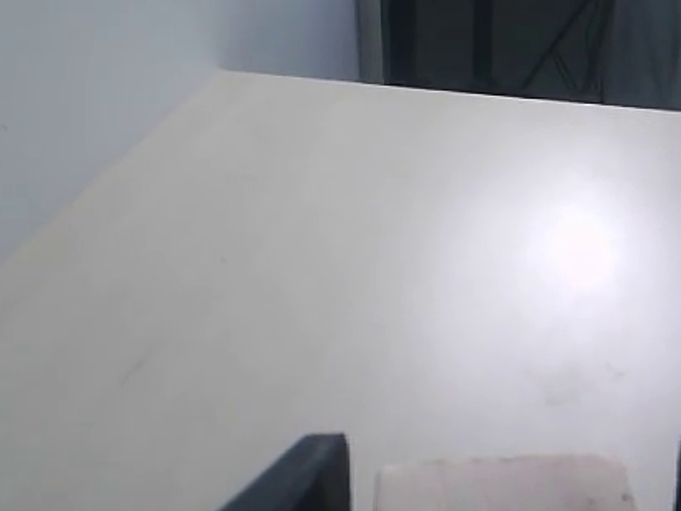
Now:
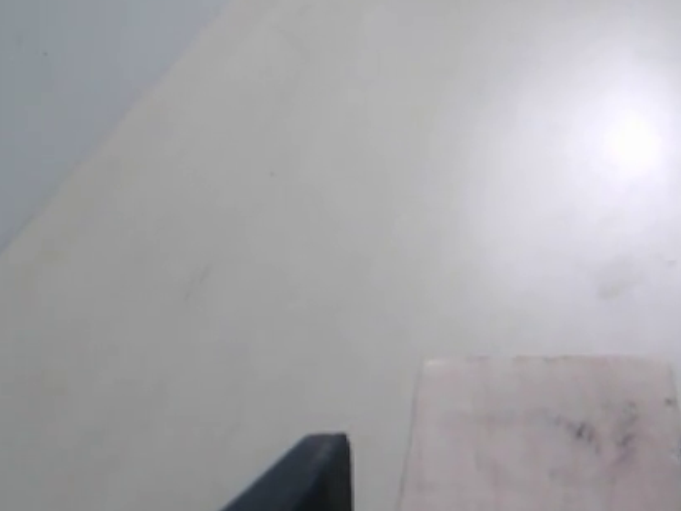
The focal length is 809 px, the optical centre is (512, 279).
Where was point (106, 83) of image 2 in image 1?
[64, 161]
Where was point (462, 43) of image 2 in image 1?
[425, 148]
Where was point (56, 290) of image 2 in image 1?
out of view
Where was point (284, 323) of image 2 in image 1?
[223, 414]
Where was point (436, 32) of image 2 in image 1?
[400, 136]
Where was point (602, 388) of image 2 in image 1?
[561, 493]
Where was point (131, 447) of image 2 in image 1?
out of view
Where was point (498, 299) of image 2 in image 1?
[446, 400]
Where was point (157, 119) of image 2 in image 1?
[112, 200]
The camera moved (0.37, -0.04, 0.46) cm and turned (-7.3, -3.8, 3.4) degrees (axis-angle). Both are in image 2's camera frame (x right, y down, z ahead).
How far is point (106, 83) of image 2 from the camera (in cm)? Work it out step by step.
In image 1: (64, 161)
Lens distortion: small
Without the rotation = (64, 161) rotated by (7.3, 3.8, -3.4) degrees = (113, 84)
Shift in x = 113 - 106 = 7 px, too small to triangulate
Depth: about 62.6 cm
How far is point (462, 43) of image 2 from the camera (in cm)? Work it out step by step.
In image 1: (425, 148)
Lens distortion: small
Without the rotation = (425, 148) rotated by (7.3, 3.8, -3.4) degrees = (466, 44)
Shift in x = 466 - 462 = 4 px, too small to triangulate
Depth: about 73.0 cm
